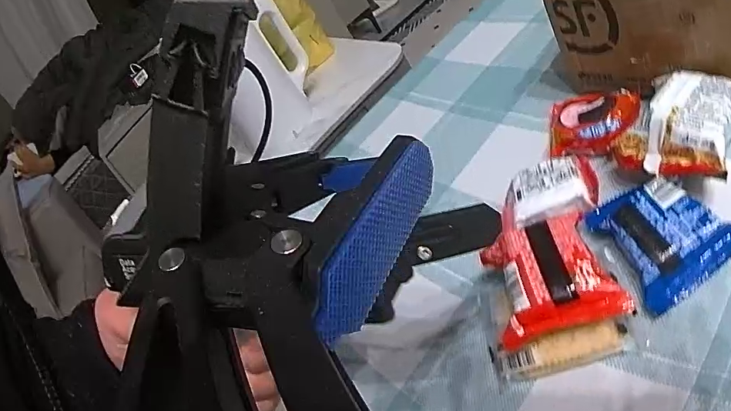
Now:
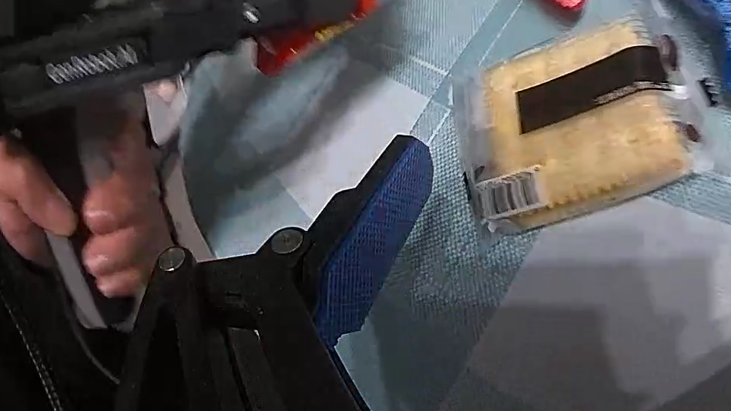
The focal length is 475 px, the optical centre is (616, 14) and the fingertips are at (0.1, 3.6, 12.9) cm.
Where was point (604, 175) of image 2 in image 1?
[572, 349]
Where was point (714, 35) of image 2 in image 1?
[637, 274]
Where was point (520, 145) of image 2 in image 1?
[523, 331]
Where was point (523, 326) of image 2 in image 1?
out of view
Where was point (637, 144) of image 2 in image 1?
[590, 332]
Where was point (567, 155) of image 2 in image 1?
[550, 337]
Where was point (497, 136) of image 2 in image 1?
[509, 326]
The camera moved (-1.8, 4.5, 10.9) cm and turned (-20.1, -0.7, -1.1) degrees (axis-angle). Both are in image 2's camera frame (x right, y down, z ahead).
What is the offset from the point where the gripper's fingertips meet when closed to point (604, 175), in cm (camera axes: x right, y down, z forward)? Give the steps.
Match in image 1: (572, 349)
Lens distortion: too large to triangulate
Estimated depth ≈ 12.7 cm
Right of the camera ≈ -0.3 cm
Down from the camera ≈ 4.5 cm
From the fingertips = (right, down, depth) - fingertips = (-0.3, 4.5, 12.7) - (0.1, 3.6, 12.9) = (-0.4, 0.9, -0.2) cm
If I closed now, would that point be between the fingertips? yes
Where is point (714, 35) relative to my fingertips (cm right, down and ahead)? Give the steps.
Match in image 1: (637, 274)
Lens distortion: large, but it mostly cancels out here
With the camera's turn undone = (637, 274) rotated by (20.1, 0.7, 1.1) degrees = (637, 86)
Shift in x = 637 - 714 = -77 px
Pixels from centre = 637 - 616 = 21 px
Depth = (focal length · move right - pixels from centre · move ahead) / shift = (475 · (-1.8) - 21 · 10.9) / (-77) = (-855 - 228.9) / (-77) = -1083.9 / (-77) = 14.1 cm
Right of the camera = (x - centre x) · depth / focal length = (714 - 616) · 14.1 / 475 = 2.9 cm
Down from the camera = (y - centre y) · depth / focal length = (35 - 14) · 14.1 / 475 = 0.6 cm
From the fingertips = (right, down, depth) - fingertips = (2.9, 0.6, 14.1) - (0.1, 3.6, 12.9) = (2.8, -3.0, 1.2) cm
If I closed now, would that point be between the fingertips? no
